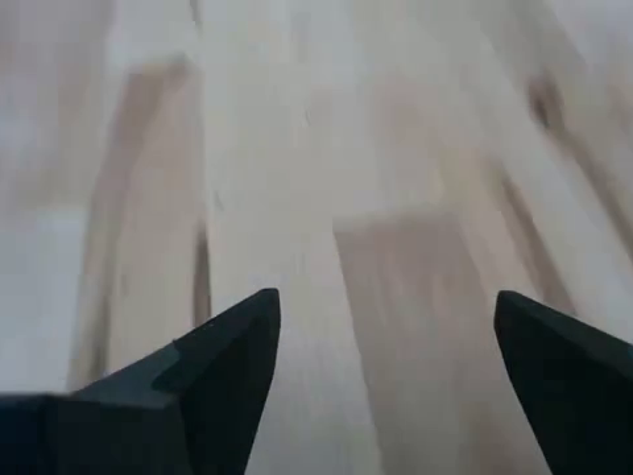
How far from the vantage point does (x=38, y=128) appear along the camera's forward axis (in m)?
0.19

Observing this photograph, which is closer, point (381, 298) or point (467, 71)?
point (381, 298)

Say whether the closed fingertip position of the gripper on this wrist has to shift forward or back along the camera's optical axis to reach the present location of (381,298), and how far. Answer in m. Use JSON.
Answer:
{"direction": "forward", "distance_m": 0.030}

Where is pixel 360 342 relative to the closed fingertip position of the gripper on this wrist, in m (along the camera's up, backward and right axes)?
(-0.015, -0.024, -0.006)

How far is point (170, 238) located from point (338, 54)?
11.3 cm

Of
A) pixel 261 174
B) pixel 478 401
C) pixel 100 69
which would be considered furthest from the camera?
pixel 100 69

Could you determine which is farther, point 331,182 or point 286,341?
point 331,182

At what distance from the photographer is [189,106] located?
7.46 inches

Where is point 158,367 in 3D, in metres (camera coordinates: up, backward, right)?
(-0.020, -0.067, -0.024)

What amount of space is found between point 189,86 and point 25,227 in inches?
3.40

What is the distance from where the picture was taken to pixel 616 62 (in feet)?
0.59

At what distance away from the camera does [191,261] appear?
152 mm

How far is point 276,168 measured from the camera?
16.8 cm

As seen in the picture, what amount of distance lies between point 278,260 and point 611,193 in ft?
0.41

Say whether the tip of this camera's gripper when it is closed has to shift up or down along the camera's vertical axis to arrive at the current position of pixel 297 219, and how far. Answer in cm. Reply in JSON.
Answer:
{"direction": "up", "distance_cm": 2.4}

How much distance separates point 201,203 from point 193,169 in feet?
0.06

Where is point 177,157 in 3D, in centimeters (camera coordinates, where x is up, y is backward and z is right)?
(3.2, -17.6, -5.5)

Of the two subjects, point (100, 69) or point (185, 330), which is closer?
point (185, 330)

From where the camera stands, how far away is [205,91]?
0.19 meters

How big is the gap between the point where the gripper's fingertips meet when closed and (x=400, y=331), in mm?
28

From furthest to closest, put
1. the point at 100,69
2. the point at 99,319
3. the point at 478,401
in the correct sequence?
the point at 100,69
the point at 99,319
the point at 478,401

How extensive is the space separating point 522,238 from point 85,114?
7.33 inches

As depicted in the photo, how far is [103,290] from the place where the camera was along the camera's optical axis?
0.15 meters

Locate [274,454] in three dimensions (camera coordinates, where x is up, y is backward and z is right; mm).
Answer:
(-60, -120, -11)

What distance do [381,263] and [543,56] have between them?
13.0cm

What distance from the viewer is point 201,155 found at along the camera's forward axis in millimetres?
175

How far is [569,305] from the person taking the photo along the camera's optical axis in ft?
0.43
